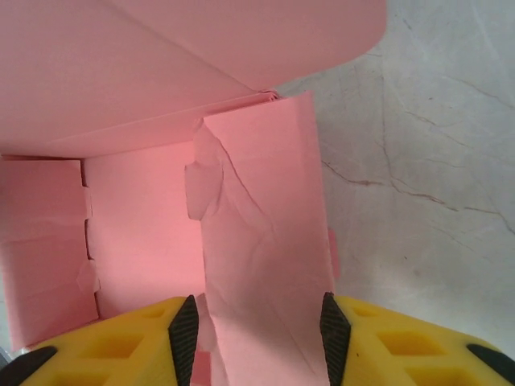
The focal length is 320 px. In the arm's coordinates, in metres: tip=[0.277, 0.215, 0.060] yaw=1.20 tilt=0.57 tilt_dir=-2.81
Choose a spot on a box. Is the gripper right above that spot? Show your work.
Box: at (159, 176)
Going straight down, the gripper lands at: (273, 298)
Gap right in the image ≈ -0.076 m
Gap up in the image ≈ 0.042 m
Image right, in the arm's axes = (cos(yaw), sin(yaw)) = (cos(1.20), sin(1.20)) = (0.362, 0.932)
Image up, in the arm's axes = (-sin(yaw), cos(yaw)) = (-0.932, 0.362)
Move = gap right × image right + gap up × image up = -0.076 × (0.362, 0.932) + 0.042 × (-0.932, 0.362) = (-0.067, -0.056) m
New position = tip + move = (0.277, 0.215) + (-0.067, -0.056) = (0.210, 0.159) m
Length of the move = √((-0.067)² + (-0.056)²) = 0.087 m
Lined up (within 0.02 m)? 0.087 ≥ 0.02, so no
